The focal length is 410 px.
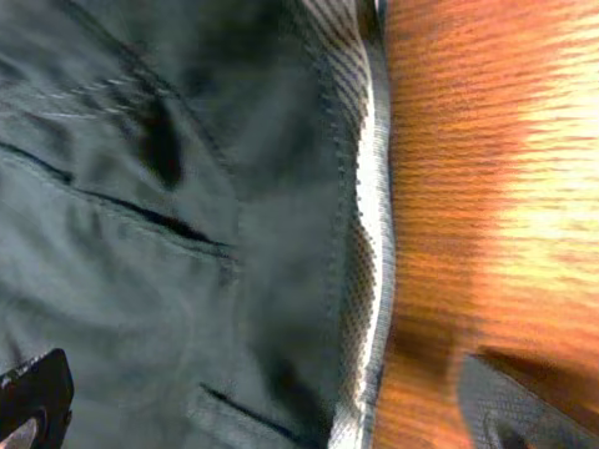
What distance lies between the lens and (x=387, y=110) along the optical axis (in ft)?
0.325

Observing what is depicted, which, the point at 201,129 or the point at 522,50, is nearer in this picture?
the point at 522,50

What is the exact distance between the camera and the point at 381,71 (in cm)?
9.7

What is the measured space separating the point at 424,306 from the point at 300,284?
3.5 cm

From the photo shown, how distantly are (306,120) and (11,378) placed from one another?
0.086m

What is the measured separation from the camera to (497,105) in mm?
87

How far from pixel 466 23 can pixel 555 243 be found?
5.0 cm

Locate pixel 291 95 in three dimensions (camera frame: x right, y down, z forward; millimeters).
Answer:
(-2, -34, 107)

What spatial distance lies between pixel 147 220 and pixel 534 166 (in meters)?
0.124

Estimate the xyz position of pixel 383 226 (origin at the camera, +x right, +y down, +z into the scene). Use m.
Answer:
(0.021, 0.000, 0.104)

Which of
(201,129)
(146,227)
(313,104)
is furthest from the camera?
(146,227)

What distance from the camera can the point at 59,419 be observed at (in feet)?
0.281

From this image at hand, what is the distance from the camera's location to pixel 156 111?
0.436 feet

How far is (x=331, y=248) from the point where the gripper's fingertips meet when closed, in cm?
3.7

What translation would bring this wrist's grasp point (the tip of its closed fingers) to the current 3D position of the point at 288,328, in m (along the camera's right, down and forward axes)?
(0.003, -0.003, 0.029)

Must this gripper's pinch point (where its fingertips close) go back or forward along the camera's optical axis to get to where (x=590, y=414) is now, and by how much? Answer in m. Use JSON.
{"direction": "back", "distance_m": 0.027}

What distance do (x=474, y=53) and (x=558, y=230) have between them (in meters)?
0.041

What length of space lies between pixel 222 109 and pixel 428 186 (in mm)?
63

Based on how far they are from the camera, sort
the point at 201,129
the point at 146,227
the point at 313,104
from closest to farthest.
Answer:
the point at 313,104 < the point at 201,129 < the point at 146,227

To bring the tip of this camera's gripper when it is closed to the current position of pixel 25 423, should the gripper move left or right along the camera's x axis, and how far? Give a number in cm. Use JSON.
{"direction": "left", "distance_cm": 4.6}

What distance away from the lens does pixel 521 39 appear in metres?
0.083

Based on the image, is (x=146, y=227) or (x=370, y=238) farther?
(x=146, y=227)

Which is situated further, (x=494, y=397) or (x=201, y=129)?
(x=201, y=129)

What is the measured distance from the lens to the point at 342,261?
11.3cm

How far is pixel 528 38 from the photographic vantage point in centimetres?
8.2

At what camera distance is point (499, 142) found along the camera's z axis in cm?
8.8

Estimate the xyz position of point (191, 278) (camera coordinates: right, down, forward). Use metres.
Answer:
(-0.039, 0.019, 0.144)
